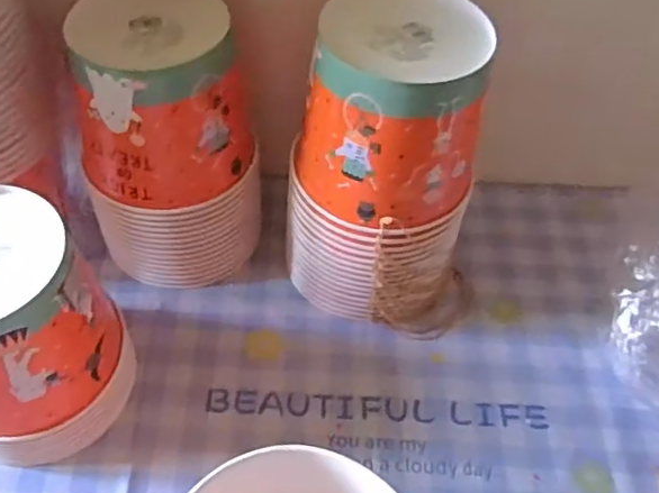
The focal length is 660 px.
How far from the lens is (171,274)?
0.644 m

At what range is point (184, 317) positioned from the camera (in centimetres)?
64.1

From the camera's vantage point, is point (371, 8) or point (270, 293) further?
point (270, 293)

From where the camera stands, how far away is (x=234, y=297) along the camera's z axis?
667mm

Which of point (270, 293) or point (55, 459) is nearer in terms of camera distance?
point (55, 459)

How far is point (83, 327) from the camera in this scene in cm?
48.5

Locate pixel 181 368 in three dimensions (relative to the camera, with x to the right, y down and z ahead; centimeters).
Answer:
(-13.8, 11.5, 60.4)

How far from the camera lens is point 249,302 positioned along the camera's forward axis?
26.06 inches

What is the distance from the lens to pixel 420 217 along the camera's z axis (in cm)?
54.5

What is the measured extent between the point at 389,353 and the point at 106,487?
0.280 metres

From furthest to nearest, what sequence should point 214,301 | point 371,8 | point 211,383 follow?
point 214,301
point 211,383
point 371,8

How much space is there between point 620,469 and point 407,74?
1.259 feet

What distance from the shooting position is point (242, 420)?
573 mm

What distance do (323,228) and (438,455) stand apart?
0.221 metres

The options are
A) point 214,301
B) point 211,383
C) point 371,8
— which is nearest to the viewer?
point 371,8

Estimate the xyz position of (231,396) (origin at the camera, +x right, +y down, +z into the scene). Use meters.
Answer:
(-0.090, 0.137, 0.588)

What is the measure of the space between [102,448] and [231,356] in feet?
0.459

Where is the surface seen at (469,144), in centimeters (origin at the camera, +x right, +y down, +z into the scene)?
(11.2, -8.1, 54.1)

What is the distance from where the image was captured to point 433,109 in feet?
1.557

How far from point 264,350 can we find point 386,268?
0.144m

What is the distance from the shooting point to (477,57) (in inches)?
18.93

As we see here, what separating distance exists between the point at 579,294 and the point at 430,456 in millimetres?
247

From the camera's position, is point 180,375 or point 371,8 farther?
point 180,375
